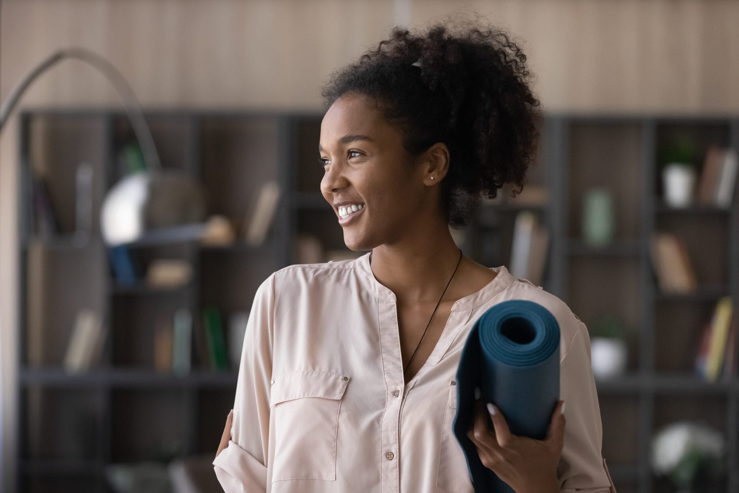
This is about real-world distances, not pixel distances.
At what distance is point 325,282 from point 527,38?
360 cm

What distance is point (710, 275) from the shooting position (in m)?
4.49

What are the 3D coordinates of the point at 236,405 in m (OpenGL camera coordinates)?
(-0.24, -0.29, -1.39)

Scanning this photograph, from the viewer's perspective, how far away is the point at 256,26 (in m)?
4.56

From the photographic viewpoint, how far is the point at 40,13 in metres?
4.52

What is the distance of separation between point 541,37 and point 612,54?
0.44 meters

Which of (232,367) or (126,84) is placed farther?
(232,367)

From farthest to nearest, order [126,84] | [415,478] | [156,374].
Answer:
[156,374] → [126,84] → [415,478]

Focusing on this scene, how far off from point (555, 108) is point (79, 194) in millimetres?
2877

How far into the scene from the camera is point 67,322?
4.50 metres

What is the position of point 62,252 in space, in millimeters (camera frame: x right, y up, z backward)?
(-1830, -39, -4500)

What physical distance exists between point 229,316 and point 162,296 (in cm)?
42

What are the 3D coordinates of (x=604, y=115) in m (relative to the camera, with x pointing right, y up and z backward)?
(1.34, 0.75, -4.31)

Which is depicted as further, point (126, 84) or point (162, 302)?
point (162, 302)

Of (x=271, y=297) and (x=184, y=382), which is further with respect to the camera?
(x=184, y=382)

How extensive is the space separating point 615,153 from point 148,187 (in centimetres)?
297

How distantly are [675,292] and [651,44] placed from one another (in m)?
1.51

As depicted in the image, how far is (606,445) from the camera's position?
4.47 meters

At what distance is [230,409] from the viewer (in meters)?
4.57

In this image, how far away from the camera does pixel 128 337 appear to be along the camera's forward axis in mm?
4453

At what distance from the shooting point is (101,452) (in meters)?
4.27

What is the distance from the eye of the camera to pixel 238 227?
4352mm

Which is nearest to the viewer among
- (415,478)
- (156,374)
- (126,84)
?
(415,478)
